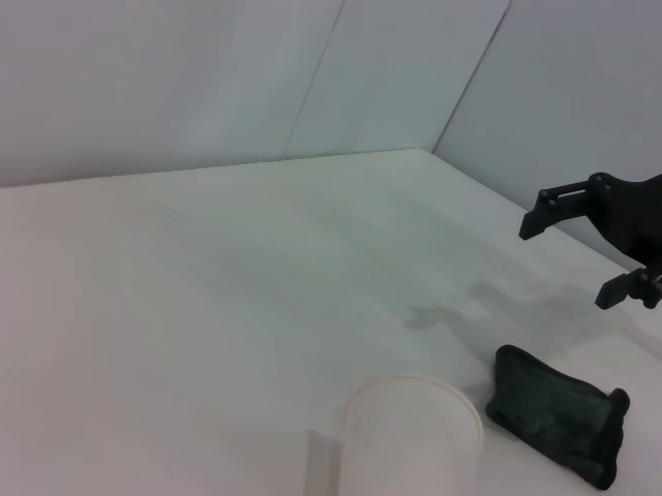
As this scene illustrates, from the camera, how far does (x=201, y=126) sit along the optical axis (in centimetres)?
56.5

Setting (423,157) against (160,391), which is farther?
(423,157)

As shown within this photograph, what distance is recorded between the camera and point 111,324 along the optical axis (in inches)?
14.26

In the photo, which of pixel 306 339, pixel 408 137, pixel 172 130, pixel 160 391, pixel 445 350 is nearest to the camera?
pixel 160 391

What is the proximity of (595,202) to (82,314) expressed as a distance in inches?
12.92

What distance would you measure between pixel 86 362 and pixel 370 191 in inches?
17.46

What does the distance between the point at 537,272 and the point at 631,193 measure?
1.050ft

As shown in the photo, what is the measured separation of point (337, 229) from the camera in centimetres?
59.3

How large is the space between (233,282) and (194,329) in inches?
2.62

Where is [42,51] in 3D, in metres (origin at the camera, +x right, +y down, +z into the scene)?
(-0.183, -0.131, 0.415)

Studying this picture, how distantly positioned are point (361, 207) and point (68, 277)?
0.35m

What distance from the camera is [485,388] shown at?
46.5 centimetres

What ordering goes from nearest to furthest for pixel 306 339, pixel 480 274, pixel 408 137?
pixel 306 339
pixel 480 274
pixel 408 137

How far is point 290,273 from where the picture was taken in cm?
49.1

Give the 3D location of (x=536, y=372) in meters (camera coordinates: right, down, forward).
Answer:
(0.159, 0.091, 0.476)

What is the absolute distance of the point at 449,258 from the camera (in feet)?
2.11

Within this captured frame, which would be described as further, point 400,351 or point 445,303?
point 445,303

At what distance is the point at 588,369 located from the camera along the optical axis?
0.56 metres

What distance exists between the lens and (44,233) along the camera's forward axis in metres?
0.41

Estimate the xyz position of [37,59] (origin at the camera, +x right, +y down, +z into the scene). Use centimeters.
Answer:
(-18.7, -12.6, 41.6)

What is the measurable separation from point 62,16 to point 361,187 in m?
0.38

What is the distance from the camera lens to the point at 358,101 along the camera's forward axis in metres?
0.73
